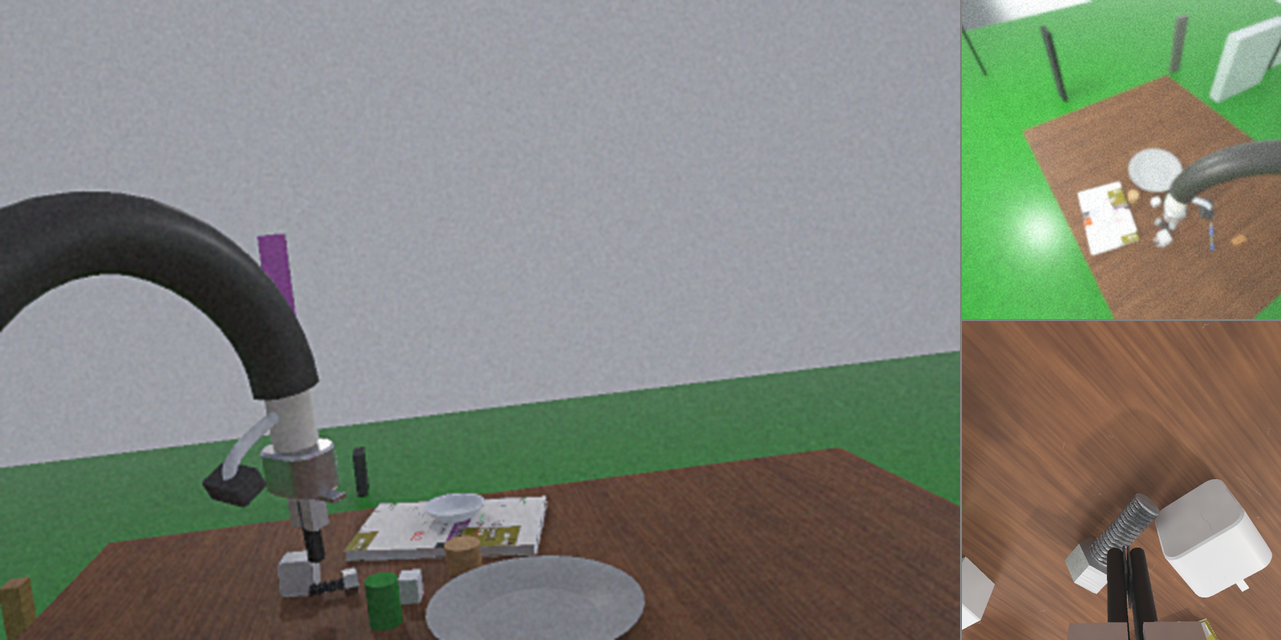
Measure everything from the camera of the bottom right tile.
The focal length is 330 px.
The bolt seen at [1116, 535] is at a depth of 169 mm.
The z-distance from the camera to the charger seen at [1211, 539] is 143 mm.
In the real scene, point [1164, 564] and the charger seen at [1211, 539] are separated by 66 mm, point to point.
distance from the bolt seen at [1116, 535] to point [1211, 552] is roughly 47 mm
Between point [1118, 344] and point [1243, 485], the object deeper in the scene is point [1243, 485].
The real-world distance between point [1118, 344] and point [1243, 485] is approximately 99 mm.
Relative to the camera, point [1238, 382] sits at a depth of 157 mm.
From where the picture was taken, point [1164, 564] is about 203 mm away.
